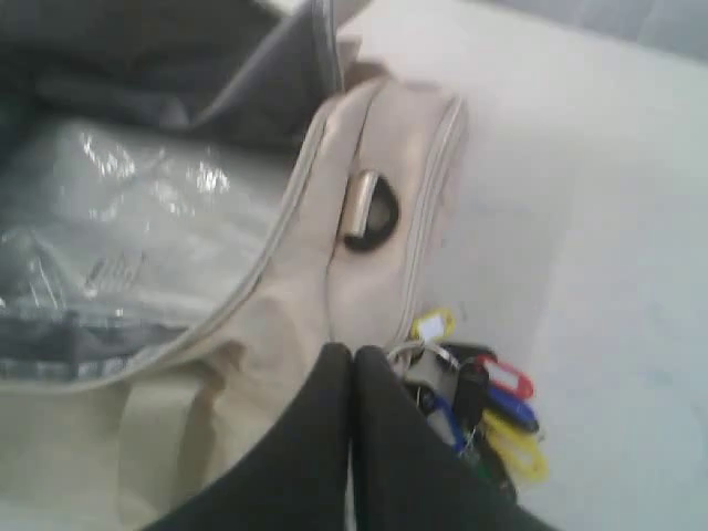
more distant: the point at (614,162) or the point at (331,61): The point at (614,162).
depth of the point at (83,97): 17.0 inches.
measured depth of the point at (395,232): 12.5 inches.
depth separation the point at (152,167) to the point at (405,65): 5.6 inches.
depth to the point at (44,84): 16.8 inches.
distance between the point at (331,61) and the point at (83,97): 8.3 inches.
